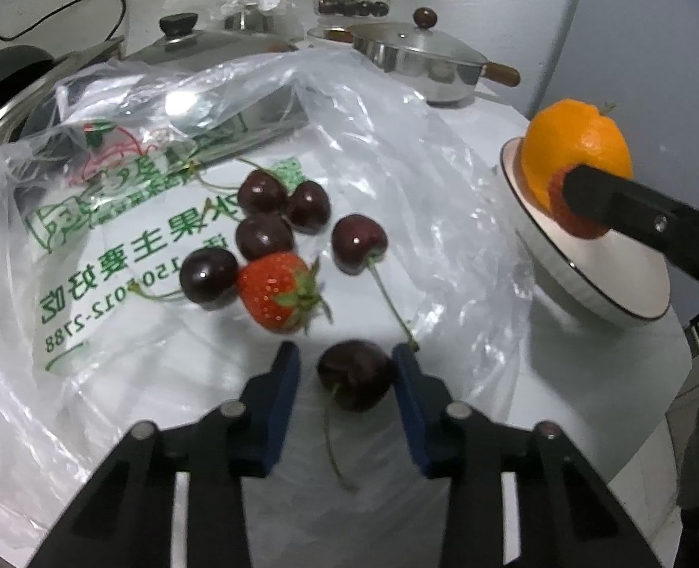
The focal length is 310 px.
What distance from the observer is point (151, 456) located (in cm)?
5.6

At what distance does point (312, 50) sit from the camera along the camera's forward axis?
14.7 cm

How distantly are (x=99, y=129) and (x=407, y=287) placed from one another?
0.701 ft

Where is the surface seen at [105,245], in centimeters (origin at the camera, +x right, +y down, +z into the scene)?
(-15.2, -2.3, 14.8)

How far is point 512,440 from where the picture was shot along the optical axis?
0.226 ft

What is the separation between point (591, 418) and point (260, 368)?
0.182m

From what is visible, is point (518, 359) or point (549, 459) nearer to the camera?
point (549, 459)

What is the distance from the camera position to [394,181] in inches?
6.18

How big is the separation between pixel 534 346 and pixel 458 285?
2.51 inches

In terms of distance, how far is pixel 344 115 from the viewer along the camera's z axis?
16.2 cm

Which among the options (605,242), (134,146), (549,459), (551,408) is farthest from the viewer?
(605,242)

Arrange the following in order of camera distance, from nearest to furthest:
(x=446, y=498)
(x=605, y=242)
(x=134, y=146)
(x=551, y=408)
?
(x=446, y=498), (x=551, y=408), (x=134, y=146), (x=605, y=242)

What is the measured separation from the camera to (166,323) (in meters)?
0.129

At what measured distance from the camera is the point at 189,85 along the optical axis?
0.142 metres

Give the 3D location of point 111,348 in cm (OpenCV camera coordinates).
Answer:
(-11.5, 3.2, 11.5)

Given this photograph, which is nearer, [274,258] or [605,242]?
[274,258]

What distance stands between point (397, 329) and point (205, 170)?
16.8cm

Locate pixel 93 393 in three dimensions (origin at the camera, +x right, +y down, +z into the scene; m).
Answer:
(-0.118, 0.052, 0.100)

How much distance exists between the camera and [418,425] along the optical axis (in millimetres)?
78

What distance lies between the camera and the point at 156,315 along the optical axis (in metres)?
0.130

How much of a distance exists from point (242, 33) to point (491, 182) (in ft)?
0.999

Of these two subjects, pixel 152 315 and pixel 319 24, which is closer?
pixel 152 315

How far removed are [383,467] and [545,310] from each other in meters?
0.131
